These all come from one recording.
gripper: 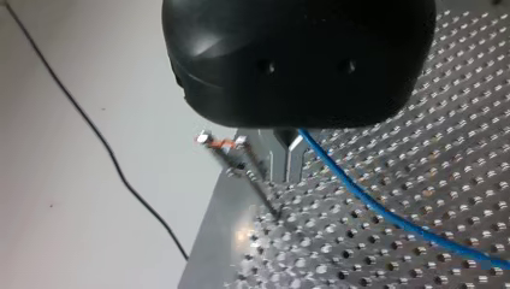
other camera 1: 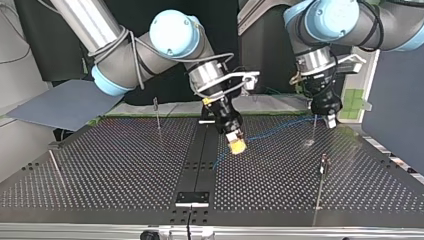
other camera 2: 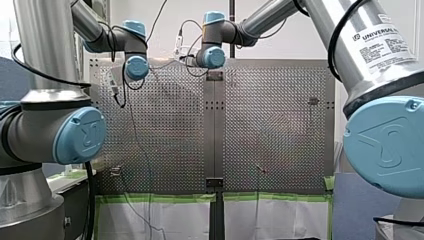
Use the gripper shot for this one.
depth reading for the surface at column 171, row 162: 1.237 m
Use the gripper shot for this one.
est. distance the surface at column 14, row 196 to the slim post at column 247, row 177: 1.397 m
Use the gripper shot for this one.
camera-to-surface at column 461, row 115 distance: 0.377 m
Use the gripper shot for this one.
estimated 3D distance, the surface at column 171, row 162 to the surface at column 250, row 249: 0.920 m
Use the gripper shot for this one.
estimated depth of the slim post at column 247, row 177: 0.286 m
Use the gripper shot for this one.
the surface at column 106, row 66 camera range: 1.534 m
